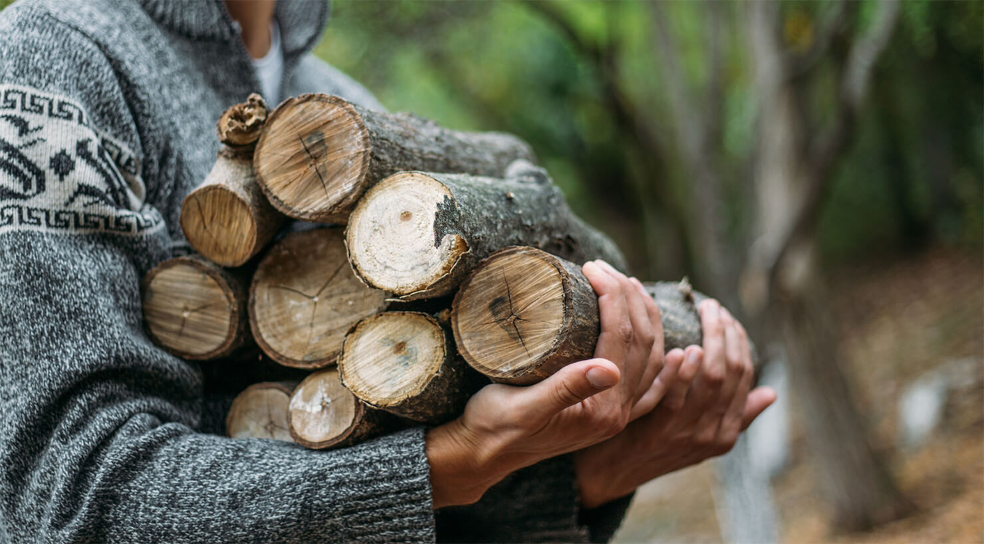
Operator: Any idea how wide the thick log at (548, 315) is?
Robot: 8.4 centimetres or so.
